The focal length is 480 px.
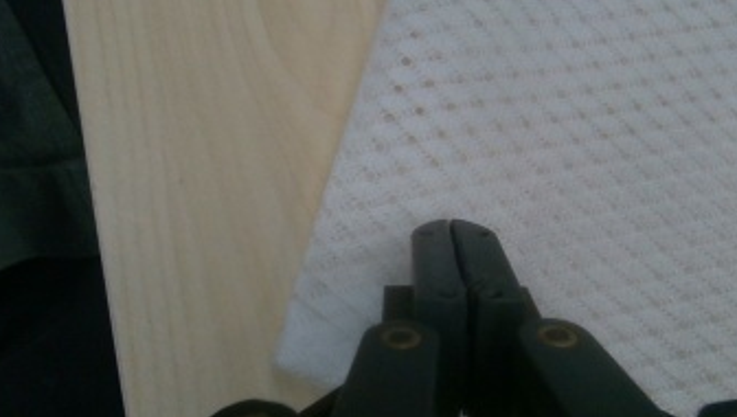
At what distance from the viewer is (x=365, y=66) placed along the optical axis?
5.08 inches

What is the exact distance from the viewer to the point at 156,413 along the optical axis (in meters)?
0.108

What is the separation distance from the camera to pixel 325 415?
63 mm

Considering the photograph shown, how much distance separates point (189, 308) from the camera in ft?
0.376

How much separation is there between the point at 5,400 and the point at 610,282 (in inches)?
7.09

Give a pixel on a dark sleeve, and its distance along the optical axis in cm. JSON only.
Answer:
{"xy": [7, 128], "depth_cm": 19.2}

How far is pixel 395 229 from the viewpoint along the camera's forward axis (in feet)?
0.336

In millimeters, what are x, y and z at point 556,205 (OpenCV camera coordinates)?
(49, -1, 122)

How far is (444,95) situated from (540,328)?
7.6 cm

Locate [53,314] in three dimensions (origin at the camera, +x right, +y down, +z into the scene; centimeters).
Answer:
(-10.3, 3.5, 16.3)

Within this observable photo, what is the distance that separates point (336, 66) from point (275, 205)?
0.041 metres

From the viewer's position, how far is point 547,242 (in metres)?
0.117

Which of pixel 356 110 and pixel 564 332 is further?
pixel 356 110

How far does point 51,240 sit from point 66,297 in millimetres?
22

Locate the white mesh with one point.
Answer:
(654, 161)

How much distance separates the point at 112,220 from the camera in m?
0.120

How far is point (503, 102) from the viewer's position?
0.127 meters

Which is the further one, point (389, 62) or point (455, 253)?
point (389, 62)

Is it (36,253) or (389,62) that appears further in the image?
(36,253)
